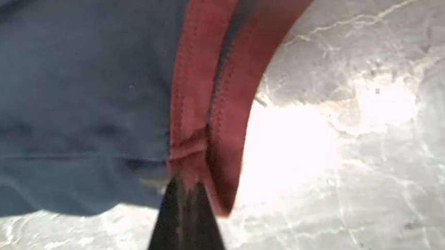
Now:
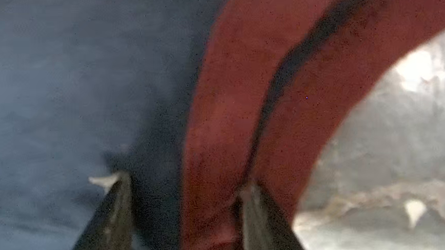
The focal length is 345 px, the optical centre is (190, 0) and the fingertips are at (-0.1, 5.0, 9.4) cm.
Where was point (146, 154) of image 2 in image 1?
[145, 92]
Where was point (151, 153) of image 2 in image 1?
[149, 91]
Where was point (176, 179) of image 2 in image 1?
[165, 114]
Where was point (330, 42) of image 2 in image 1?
[256, 10]
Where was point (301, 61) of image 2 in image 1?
[242, 22]
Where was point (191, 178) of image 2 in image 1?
[175, 109]
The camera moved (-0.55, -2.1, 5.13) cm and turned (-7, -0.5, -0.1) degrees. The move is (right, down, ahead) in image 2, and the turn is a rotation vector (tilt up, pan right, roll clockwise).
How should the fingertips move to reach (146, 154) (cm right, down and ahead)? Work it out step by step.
In image 1: (145, 92)
Lens distortion: small
With the camera's turn undone = (145, 92) rotated by (7, 0.5, 0.1) degrees = (149, 48)
Shift in y = 48 - 154 = -106 px
Pixels from centre = 48 - 0 = 48 px
Depth = (focal length * move down - pixels from centre * move ahead) / shift = (345 * (-2.1) - 48 * 5.13) / (-106) = (-724.5 - 246.24) / (-106) = -970.74 / (-106) = 9.2 cm
Right of the camera ~ -1.1 cm
Down from the camera ~ 3.8 cm
From the fingertips = (right, down, depth) - fingertips = (-1.1, 3.8, 9.2) - (-0.1, 5.0, 9.4) = (-1.0, -1.2, -0.2) cm
Would closing now pinch that exact spot? maybe
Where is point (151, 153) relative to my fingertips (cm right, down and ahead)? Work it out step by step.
In image 1: (149, 91)
Lens distortion: small
With the camera's turn undone = (149, 91) rotated by (7, 0.5, 0.1) degrees = (153, 47)
Shift in y = 47 - 153 = -106 px
Pixels from centre = 47 - 0 = 47 px
Depth = (focal length * move down - pixels from centre * move ahead) / shift = (345 * (-2.1) - 47 * 5.13) / (-106) = (-724.5 - 241.11) / (-106) = -965.61 / (-106) = 9.1 cm
Right of the camera ~ -1.0 cm
Down from the camera ~ 3.8 cm
From the fingertips = (right, down, depth) - fingertips = (-1.0, 3.8, 9.1) - (-0.1, 5.0, 9.4) = (-0.9, -1.2, -0.3) cm
Would closing now pinch that exact spot? maybe
